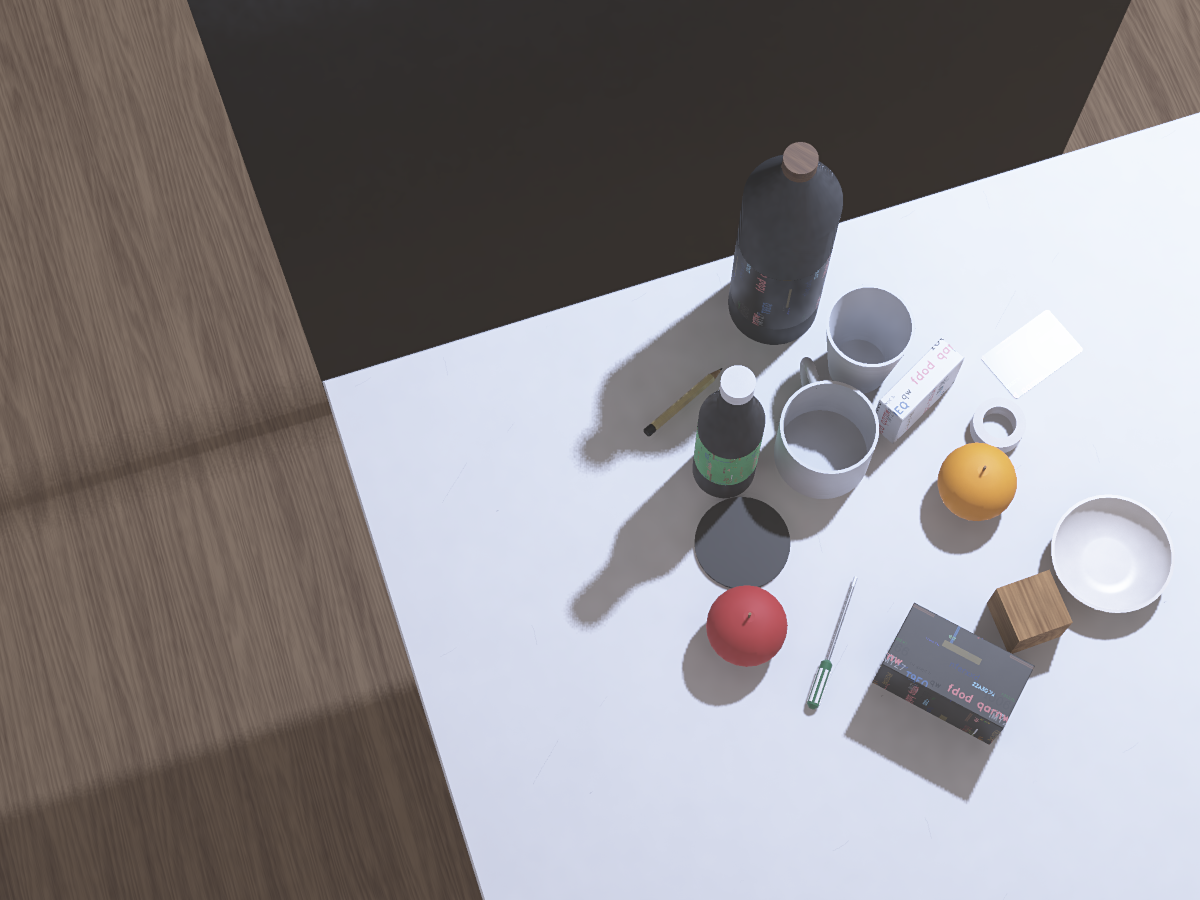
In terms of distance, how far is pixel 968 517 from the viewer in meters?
1.962

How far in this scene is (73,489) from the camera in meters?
2.792

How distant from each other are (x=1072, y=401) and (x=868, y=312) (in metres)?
0.220

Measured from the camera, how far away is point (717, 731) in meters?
1.931

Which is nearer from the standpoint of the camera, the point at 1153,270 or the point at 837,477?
the point at 837,477

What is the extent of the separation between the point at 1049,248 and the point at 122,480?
1.310 metres

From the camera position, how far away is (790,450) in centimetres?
194.0

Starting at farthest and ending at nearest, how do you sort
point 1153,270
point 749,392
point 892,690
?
point 1153,270, point 892,690, point 749,392

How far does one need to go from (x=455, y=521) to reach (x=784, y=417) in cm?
32.5

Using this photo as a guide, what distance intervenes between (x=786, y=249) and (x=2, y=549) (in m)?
1.353

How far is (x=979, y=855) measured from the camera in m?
1.894

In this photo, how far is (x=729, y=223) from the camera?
2.669 metres

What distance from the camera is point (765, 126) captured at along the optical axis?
2.444 m

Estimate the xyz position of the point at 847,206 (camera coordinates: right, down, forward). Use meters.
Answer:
(0.321, -0.316, 2.743)

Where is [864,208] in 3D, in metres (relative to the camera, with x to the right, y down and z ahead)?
(0.347, -0.316, 2.768)

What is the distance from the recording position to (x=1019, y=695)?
6.127 ft

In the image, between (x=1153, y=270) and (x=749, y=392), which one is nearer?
(x=749, y=392)
